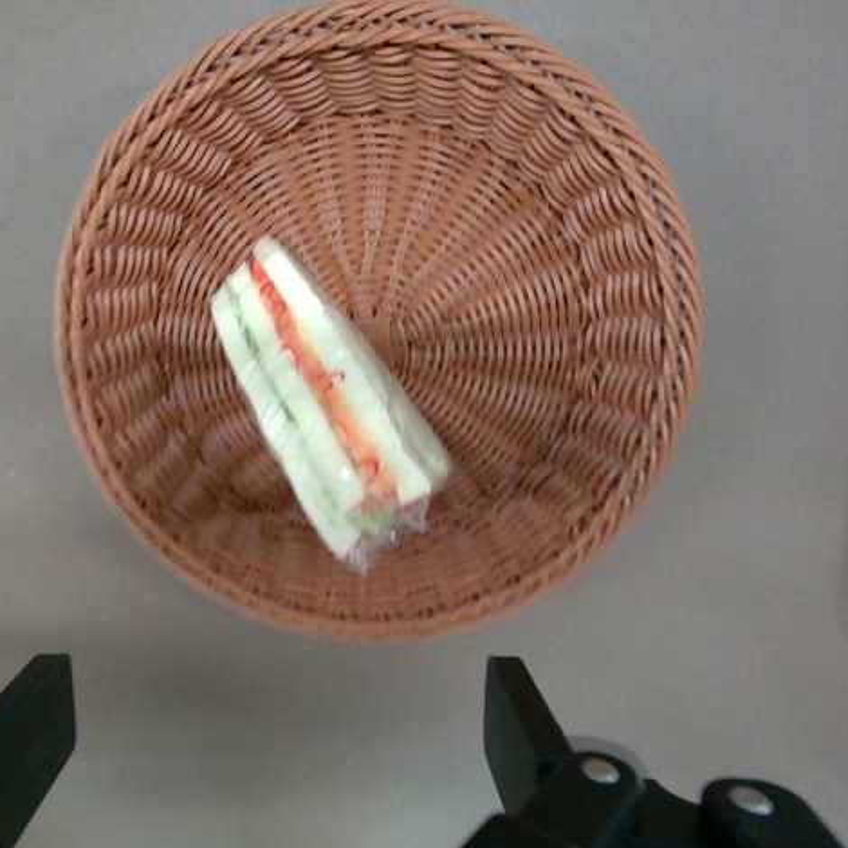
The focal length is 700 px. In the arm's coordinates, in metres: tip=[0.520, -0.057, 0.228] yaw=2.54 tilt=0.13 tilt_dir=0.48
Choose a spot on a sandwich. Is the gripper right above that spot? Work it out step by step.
Sandwich: pixel (323, 424)
Spot straight below the gripper: (321, 495)
Offset right in the picture ≈ 0.000 m
Offset up in the picture ≈ 0.024 m
Picture right, in the arm's axes = (cos(yaw), sin(yaw)) = (cos(2.54), sin(2.54)) = (-0.824, 0.566)
Picture up, in the arm's axes = (-sin(yaw), cos(yaw)) = (-0.566, -0.824)
Move = offset right × picture right + offset up × picture up = 0.000 × (-0.824, 0.566) + 0.024 × (-0.566, -0.824) = (-0.014, -0.020) m
New position = tip + move = (0.520, -0.057) + (-0.014, -0.020) = (0.506, -0.077) m
Distance to move = √((-0.014)² + (-0.020)²) = 0.024 m
Lined up (within 0.02 m)? 0.024 ≥ 0.02, so no
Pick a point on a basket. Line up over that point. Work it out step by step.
Basket: pixel (549, 271)
Spot straight below the gripper: (321, 495)
Offset right in the picture ≈ 0.105 m
Offset up in the picture ≈ 0.080 m
Picture right, in the arm's axes = (cos(yaw), sin(yaw)) = (cos(2.54), sin(2.54)) = (-0.824, 0.566)
Picture up, in the arm's axes = (-sin(yaw), cos(yaw)) = (-0.566, -0.824)
Move = offset right × picture right + offset up × picture up = 0.105 × (-0.824, 0.566) + 0.080 × (-0.566, -0.824) = (-0.132, -0.006) m
New position = tip + move = (0.520, -0.057) + (-0.132, -0.006) = (0.388, -0.063) m
Distance to move = √((-0.132)² + (-0.006)²) = 0.132 m
Already lined up (within 0.02 m)? 0.132 ≥ 0.02, so no
